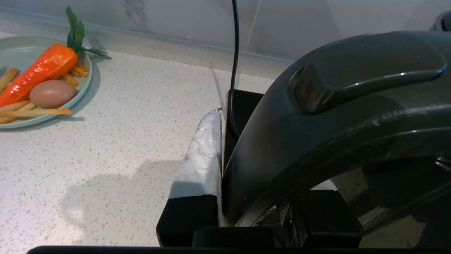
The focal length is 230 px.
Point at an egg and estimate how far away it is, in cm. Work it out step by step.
Position in the image: (50, 94)
Opposite edges: (53, 80), (53, 108)
Apparent span = 108 - 80 = 28 px
Actual span: about 4.3 cm
Depth = focal length * actual span / apparent span = 230 * 4.3 / 28 = 35.3 cm
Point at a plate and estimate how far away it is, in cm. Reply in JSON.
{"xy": [21, 48], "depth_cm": 40.0}
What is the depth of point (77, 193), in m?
0.300
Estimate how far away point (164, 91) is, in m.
0.426
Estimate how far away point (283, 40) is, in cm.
44.9
